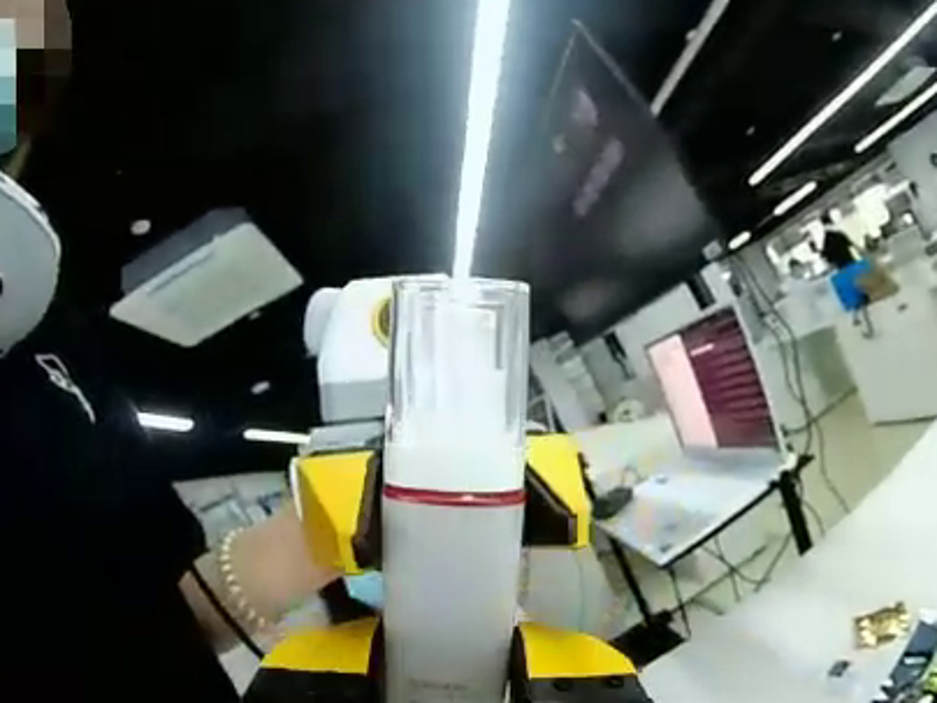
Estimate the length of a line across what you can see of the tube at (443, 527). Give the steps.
Real span ~ 2.8 cm
Endpoints: (383, 526), (520, 529)
Span in the image = sqrt((520 - 383)**2 + (529 - 526)**2) = 137 px
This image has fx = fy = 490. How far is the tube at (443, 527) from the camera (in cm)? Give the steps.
Depth = focal length * real span / span in the image = 490 * 2.8 / 137 = 10.0 cm
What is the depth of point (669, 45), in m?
2.375
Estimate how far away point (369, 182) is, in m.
2.901
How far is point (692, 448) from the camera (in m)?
0.858
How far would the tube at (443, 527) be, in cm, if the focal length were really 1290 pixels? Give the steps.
Depth = focal length * real span / span in the image = 1290 * 2.8 / 137 = 26.4 cm
